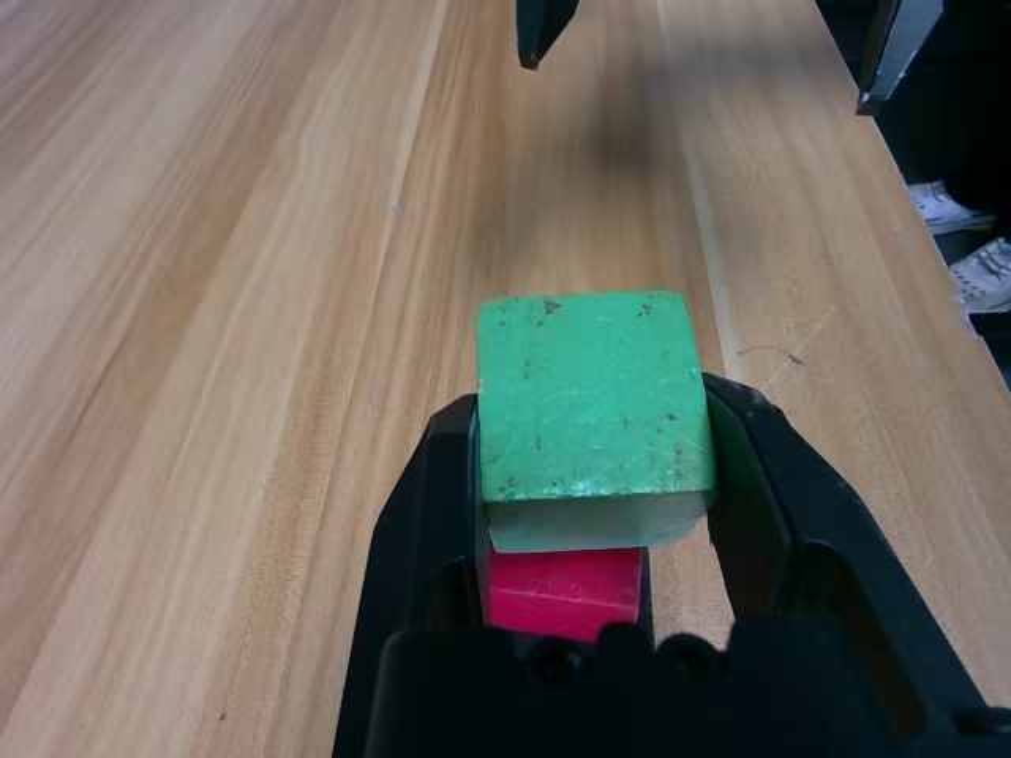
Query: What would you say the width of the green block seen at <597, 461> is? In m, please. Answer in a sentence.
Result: The real width of the green block seen at <597, 461> is roughly 0.041 m.
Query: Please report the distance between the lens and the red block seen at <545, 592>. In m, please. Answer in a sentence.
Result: The distance from the camera to the red block seen at <545, 592> is 0.143 m.
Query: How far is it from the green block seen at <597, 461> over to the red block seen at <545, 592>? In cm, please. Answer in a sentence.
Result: The direct distance between the green block seen at <597, 461> and the red block seen at <545, 592> works out to 4.8 cm.
